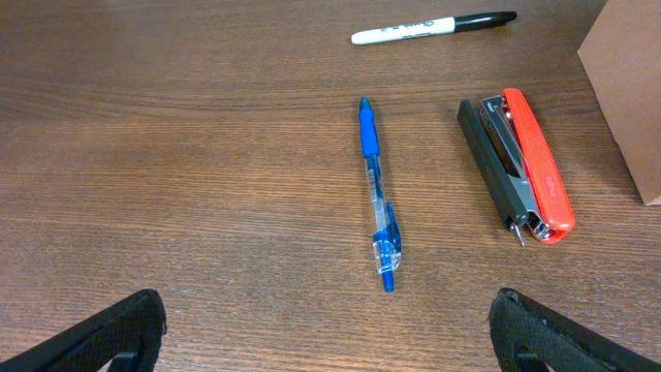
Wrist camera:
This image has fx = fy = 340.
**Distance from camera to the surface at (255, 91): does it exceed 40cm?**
No

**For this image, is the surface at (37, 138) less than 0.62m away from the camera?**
Yes

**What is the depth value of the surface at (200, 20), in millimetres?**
It's roughly 357mm from the lens.

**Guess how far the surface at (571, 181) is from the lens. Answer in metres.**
0.205m, roughly.

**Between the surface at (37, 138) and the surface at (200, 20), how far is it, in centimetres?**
That's roughly 19.3cm.

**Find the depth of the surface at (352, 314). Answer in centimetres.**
I'd estimate 18.5cm.

